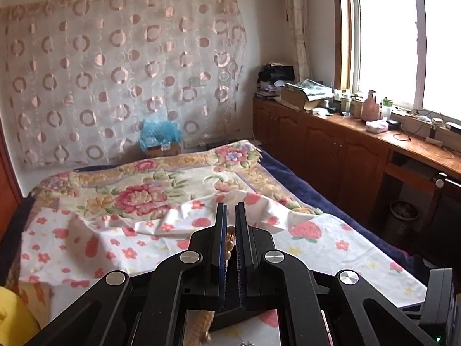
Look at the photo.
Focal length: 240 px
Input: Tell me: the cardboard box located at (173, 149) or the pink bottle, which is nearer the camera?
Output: the pink bottle
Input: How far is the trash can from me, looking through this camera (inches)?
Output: 53.2 inches
